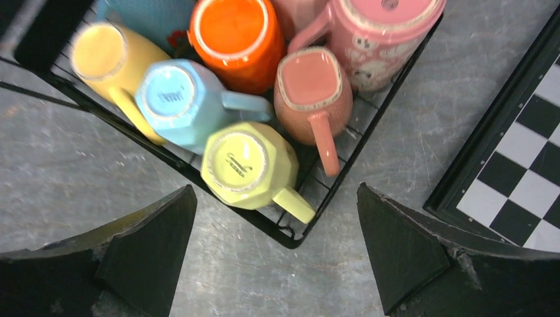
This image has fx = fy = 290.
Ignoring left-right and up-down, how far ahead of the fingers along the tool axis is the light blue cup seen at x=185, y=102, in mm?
About 102mm along the axis.
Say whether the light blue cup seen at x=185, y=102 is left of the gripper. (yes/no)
yes
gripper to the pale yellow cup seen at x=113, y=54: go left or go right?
Left.
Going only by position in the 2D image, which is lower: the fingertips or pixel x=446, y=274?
In the 2D image, pixel x=446, y=274 appears lower than the fingertips.
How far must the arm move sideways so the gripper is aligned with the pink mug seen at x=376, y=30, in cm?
7.4cm to the right.
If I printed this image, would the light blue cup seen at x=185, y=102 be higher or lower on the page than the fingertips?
In the image, the light blue cup seen at x=185, y=102 appears higher than the fingertips.
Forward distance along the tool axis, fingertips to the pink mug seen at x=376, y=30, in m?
About 0.125m, forward only.
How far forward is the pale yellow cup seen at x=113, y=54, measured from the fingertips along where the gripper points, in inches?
5.9in along the approach axis.
